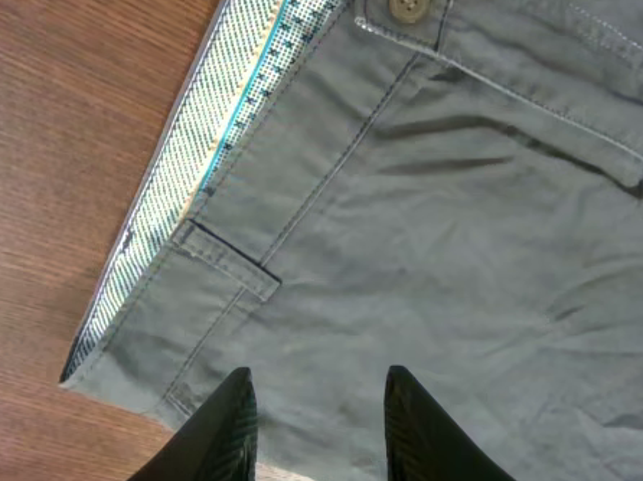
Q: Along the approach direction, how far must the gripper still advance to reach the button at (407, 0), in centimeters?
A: That'd be 13.5 cm.
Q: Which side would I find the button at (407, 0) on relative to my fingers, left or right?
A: Right!
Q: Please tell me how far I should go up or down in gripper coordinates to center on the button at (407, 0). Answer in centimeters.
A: It's 7.2 cm up.
